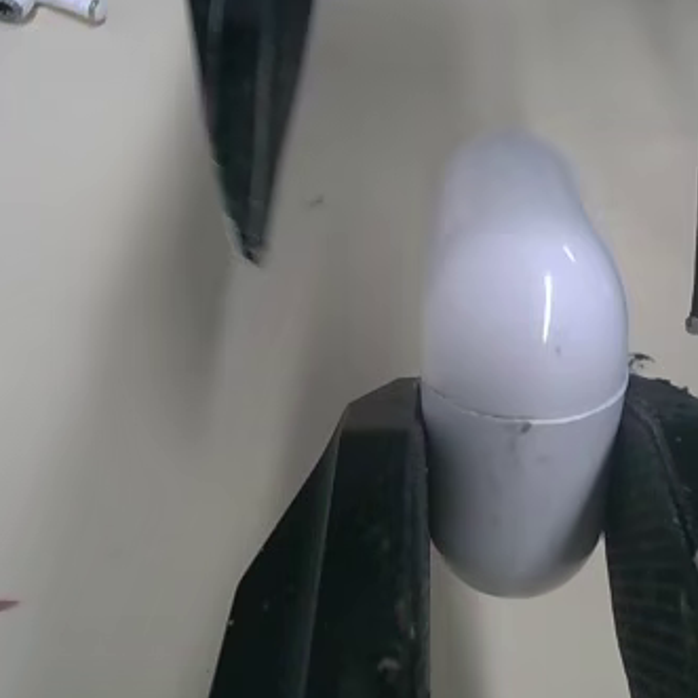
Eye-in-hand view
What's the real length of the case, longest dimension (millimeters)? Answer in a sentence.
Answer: The overall length of the case works out to 50 millimetres.
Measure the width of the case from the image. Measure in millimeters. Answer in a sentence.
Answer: The case is approximately 19 millimetres in width.
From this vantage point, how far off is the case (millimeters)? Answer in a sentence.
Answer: Relative to the camera, the case sits at a depth of 74 millimetres.
